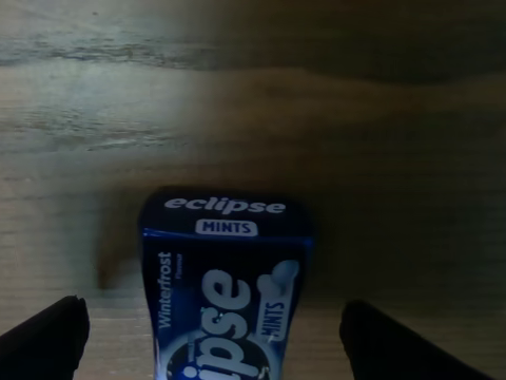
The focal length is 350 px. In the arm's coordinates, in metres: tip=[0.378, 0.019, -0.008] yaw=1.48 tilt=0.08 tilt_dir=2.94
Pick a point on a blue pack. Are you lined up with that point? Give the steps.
Blue pack: pixel (226, 239)
Spot straight below the gripper: (219, 299)
Gap right in the image: about 0.002 m
Gap up in the image: about 0.026 m
Image right, in the arm's axes = (cos(yaw), sin(yaw)) = (cos(1.48), sin(1.48)) = (0.091, 0.996)
Image up, in the arm's axes = (-sin(yaw), cos(yaw)) = (-0.996, 0.091)
Move = gap right * image right + gap up * image up = 0.002 * (0.091, 0.996) + 0.026 * (-0.996, 0.091) = (-0.026, 0.004) m
Goal = tip + move = (0.378, 0.019) + (-0.026, 0.004) = (0.352, 0.023) m
Length of the move = sqrt((-0.026)^2 + 0.004^2) = 0.026 m
Lined up (within 0.02 m)? 0.026 >= 0.02, so no
